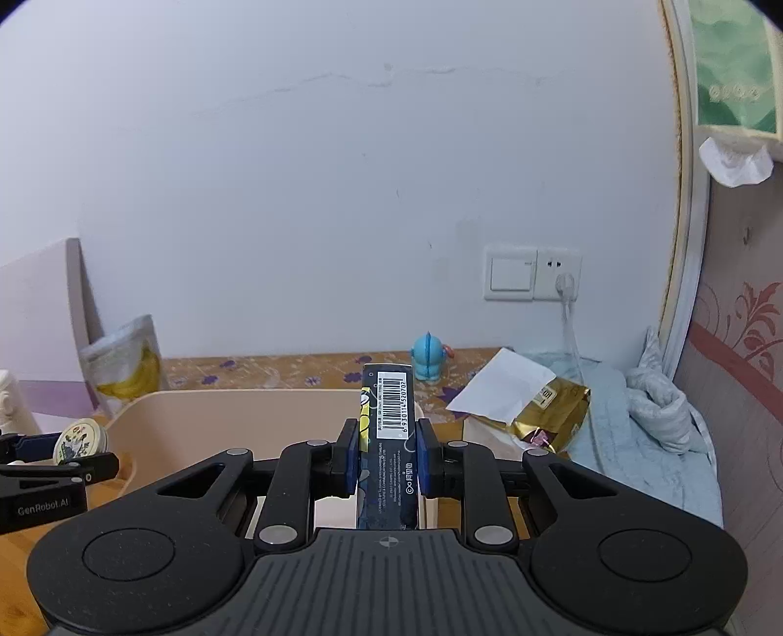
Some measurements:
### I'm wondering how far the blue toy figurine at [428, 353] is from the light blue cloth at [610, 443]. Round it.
12 in.

